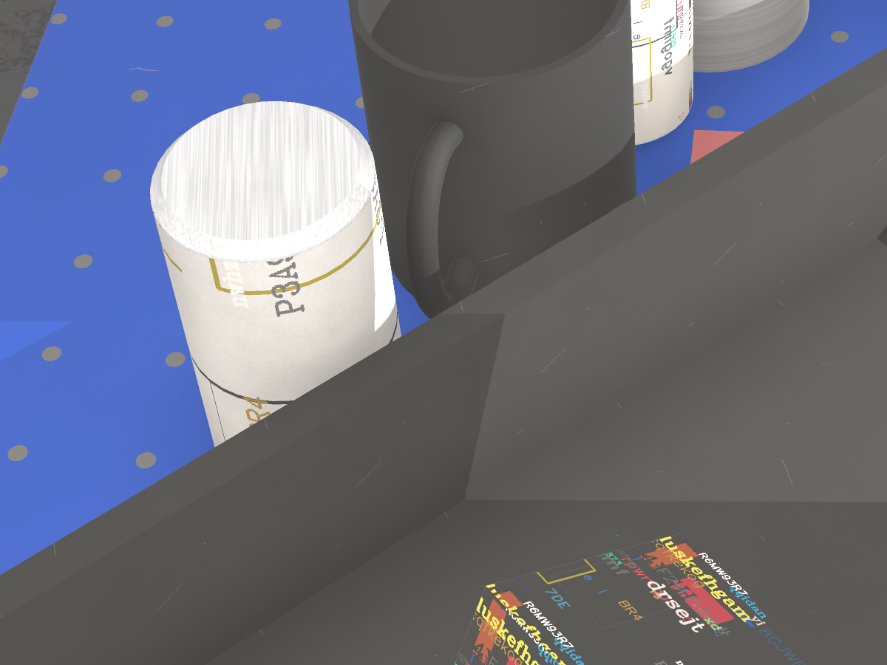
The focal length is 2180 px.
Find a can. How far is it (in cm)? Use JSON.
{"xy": [273, 255], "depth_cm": 61.3}
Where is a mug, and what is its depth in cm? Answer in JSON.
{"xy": [492, 131], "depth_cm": 68.0}
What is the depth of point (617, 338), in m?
0.694
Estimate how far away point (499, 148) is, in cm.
68.6
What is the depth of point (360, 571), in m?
0.680
